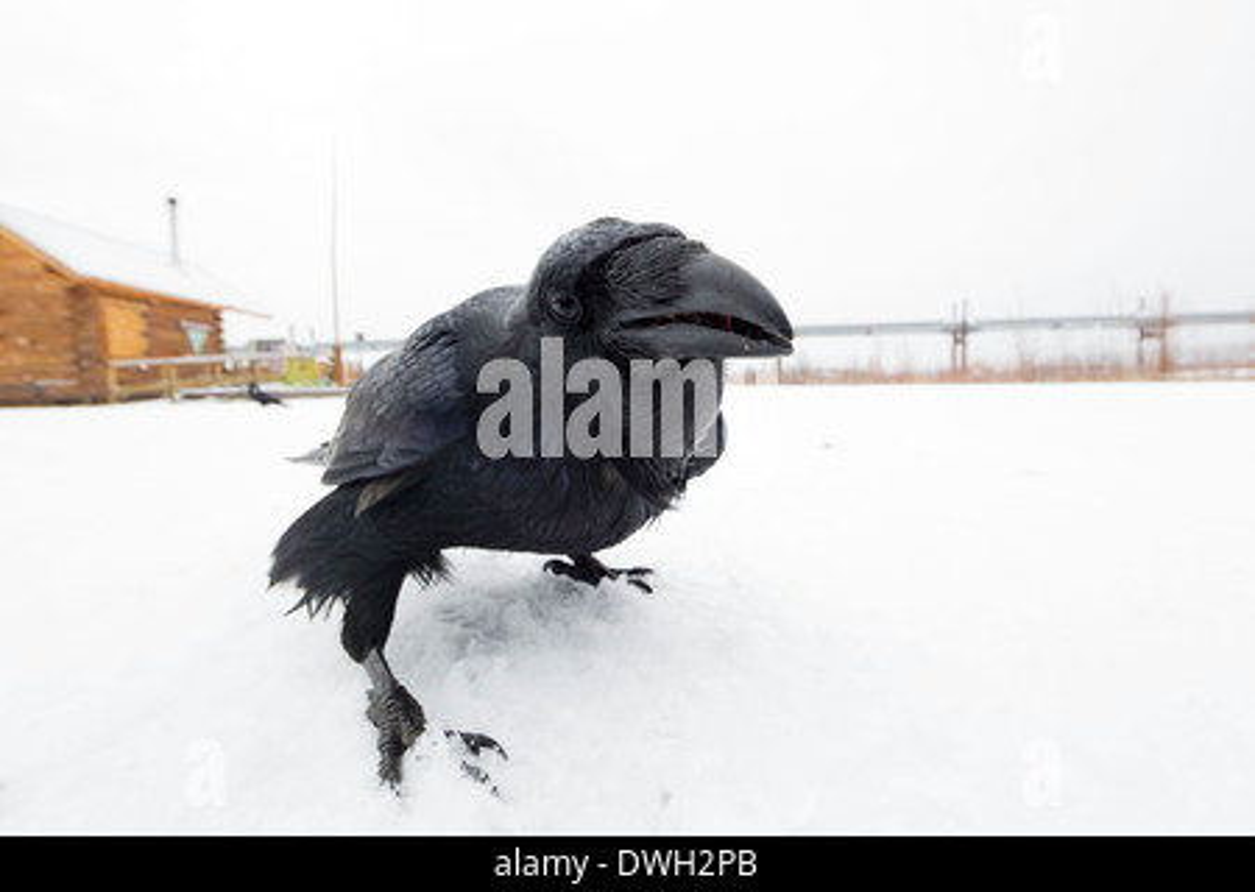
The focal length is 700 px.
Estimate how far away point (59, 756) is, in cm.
37.3
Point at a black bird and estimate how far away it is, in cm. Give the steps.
Position in the image: (511, 497)
Opposite edges: (294, 609), (718, 257)
Apparent span = √((718 - 294)² + (609 - 257)²) = 551 px
True span ≈ 34.0 cm
Depth = focal length × true span / apparent span = 700 × 34.0 / 551 = 43.2 cm
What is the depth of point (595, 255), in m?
0.406
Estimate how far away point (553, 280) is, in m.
0.412
